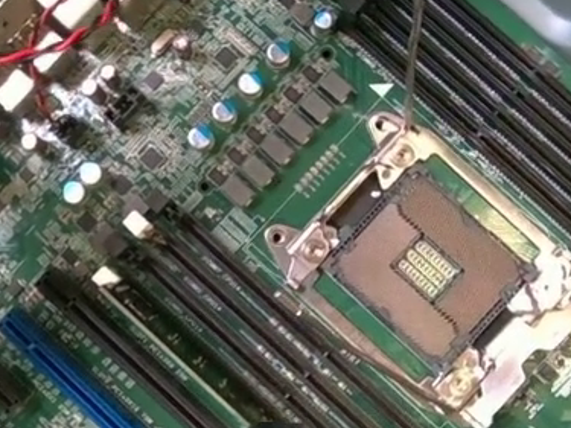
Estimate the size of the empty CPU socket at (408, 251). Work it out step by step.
Physical size ~ 6.6 cm
Opposite edges: (352, 198), (488, 325)
Size in the image = sqrt((488 - 352)**2 + (325 - 198)**2) = 186 px
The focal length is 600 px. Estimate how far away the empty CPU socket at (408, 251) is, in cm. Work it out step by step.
Depth = focal length * physical size / size in the image = 600 * 6.6 / 186 = 21.3 cm
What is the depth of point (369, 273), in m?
0.216
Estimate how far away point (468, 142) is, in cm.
21.7
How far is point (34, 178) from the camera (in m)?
0.224
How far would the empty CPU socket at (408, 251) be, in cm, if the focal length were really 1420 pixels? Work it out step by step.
Depth = focal length * physical size / size in the image = 1420 * 6.6 / 186 = 50.4 cm
